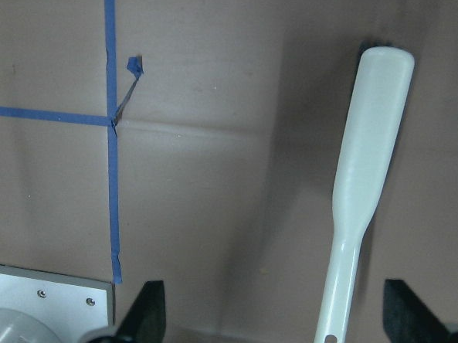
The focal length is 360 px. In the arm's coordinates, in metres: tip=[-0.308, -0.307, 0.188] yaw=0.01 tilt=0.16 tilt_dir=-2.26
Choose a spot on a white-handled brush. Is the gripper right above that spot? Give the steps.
White-handled brush: at (385, 70)
Spot straight below the gripper: (284, 169)
Offset right in the picture ~ 0.073 m
Offset up in the picture ~ 0.093 m
Picture right, in the arm's axes = (cos(yaw), sin(yaw)) = (cos(0.01), sin(0.01)) = (1.000, 0.010)
Picture up, in the arm's axes = (-sin(yaw), cos(yaw)) = (-0.010, 1.000)
Move = offset right * picture right + offset up * picture up = 0.073 * (1.000, 0.010) + 0.093 * (-0.010, 1.000) = (0.072, 0.094) m
New position = tip + move = (-0.308, -0.307) + (0.072, 0.094) = (-0.236, -0.213) m
Distance to move = sqrt(0.072**2 + 0.094**2) = 0.118 m
Lined up (within 0.02 m)? 0.118 >= 0.02, so no
